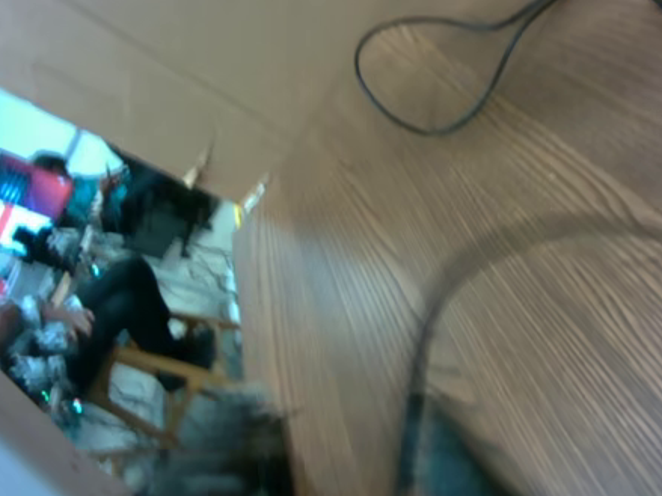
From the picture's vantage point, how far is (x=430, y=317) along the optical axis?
0.387m

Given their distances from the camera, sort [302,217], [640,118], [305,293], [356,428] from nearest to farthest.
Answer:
[640,118], [356,428], [305,293], [302,217]

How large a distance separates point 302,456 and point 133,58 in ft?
1.817

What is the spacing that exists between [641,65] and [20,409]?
0.430m

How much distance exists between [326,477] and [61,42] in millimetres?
618

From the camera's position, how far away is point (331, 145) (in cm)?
66.0

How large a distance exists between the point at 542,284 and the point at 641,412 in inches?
3.83

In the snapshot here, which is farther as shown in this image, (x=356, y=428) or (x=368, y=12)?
(x=368, y=12)

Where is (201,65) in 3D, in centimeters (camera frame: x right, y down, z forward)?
(-18.2, -25.8, 69.1)

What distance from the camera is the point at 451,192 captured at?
1.390 ft

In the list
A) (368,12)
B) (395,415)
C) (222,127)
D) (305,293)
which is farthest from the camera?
(222,127)

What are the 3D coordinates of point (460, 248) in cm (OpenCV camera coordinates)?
(10.4, 0.0, 39.0)

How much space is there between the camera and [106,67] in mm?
667

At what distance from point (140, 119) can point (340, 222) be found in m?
0.367

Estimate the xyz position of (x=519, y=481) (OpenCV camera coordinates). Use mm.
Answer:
(24, 29, 61)

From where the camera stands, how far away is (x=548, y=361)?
0.961 ft

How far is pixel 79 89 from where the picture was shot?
678 millimetres

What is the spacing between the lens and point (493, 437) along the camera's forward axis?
0.237 feet

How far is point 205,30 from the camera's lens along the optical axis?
0.665m

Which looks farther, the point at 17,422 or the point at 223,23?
the point at 223,23

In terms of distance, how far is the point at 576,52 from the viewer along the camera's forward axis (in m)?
0.369

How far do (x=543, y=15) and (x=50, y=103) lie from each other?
2.080 feet
